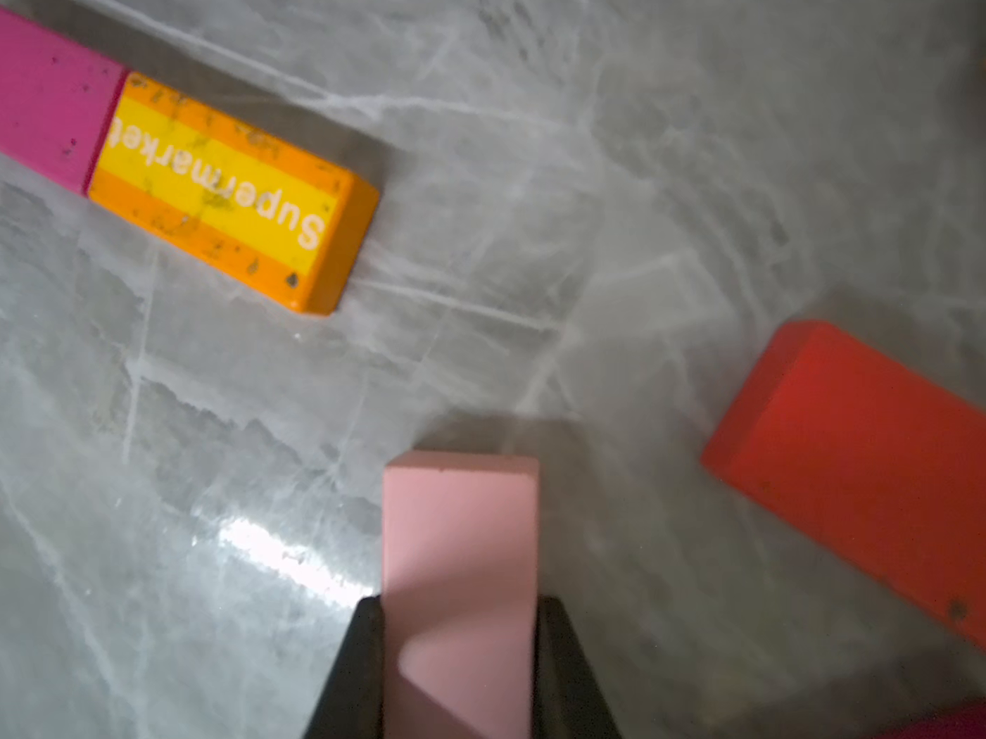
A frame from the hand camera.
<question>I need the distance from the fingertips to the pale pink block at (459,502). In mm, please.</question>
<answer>Roughly 26 millimetres.</answer>
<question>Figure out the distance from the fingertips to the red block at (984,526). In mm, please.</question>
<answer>Estimated at 86 millimetres.</answer>
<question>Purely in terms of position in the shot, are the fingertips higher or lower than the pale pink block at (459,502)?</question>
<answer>The fingertips are lower in the shot.</answer>
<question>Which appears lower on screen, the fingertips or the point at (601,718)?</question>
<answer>In the 2D image, the point at (601,718) appears lower than the fingertips.</answer>
